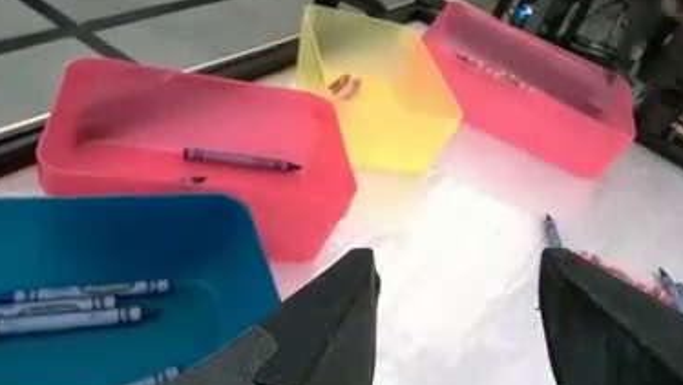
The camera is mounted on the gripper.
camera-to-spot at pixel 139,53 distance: 1.79 meters
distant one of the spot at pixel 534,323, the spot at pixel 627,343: the spot at pixel 534,323
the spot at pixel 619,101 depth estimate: 0.69 meters
